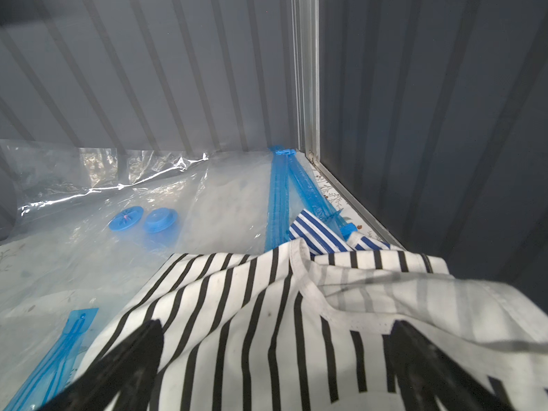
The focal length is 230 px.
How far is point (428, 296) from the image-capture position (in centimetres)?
14.2

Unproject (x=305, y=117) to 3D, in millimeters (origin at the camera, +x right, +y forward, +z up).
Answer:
(69, 502, 179)

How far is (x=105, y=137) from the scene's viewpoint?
0.421 metres

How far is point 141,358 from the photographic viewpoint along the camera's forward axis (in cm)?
8.4

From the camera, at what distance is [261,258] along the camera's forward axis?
208 millimetres

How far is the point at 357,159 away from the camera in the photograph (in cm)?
39.9

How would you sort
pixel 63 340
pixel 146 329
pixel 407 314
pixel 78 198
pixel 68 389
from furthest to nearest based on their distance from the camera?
1. pixel 78 198
2. pixel 63 340
3. pixel 407 314
4. pixel 146 329
5. pixel 68 389

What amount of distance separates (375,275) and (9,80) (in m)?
0.535

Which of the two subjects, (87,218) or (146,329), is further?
(87,218)

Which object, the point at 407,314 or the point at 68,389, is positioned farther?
the point at 407,314

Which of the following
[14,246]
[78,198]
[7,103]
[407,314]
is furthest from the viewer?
[78,198]

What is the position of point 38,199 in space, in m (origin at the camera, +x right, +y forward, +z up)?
(-0.434, 0.438, 0.011)

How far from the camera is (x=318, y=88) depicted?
1.488 ft

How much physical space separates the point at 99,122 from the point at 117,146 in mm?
45

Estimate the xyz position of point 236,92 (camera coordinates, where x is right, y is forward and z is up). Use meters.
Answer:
(-0.072, 0.452, 0.207)

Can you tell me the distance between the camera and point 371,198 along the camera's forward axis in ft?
1.298

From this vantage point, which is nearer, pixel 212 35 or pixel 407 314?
pixel 407 314

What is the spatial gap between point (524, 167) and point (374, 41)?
0.674ft

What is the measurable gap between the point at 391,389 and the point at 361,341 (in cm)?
2.7

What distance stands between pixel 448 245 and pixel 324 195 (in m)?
0.183

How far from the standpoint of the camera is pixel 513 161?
18.5 cm

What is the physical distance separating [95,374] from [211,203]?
0.360 metres

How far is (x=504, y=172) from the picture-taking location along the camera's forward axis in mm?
195
